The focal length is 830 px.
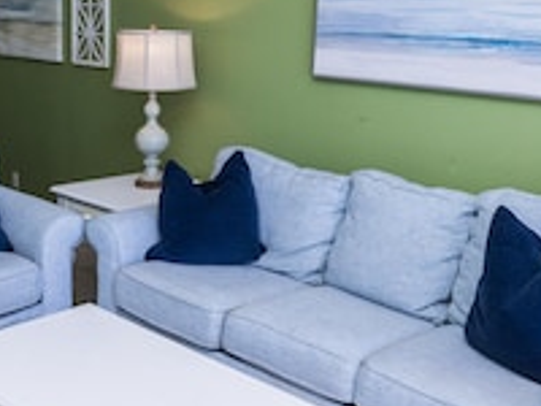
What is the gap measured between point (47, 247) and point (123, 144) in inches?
56.1

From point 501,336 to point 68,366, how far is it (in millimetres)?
1276

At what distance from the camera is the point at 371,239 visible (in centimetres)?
307

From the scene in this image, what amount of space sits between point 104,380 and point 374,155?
168 cm

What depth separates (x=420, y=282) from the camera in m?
2.93

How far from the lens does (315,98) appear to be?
3.70 m

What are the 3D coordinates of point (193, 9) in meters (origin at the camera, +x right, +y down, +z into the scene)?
(-0.40, -0.98, 4.15)

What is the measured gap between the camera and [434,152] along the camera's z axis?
3.33 meters

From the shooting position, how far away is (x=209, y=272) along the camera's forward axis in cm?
325

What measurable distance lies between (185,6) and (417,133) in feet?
4.95

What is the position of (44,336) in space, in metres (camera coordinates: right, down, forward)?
(-0.71, 0.42, 2.58)

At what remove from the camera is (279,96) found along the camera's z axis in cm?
384

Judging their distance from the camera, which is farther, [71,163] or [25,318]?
[71,163]

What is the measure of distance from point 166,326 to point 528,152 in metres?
1.48

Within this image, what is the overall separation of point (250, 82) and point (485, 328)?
6.07 feet

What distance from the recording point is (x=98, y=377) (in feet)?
7.59

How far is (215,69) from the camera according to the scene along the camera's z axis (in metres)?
4.11

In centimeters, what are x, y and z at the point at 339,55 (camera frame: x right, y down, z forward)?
(29, -63, 353)

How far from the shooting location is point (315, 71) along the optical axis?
366 cm
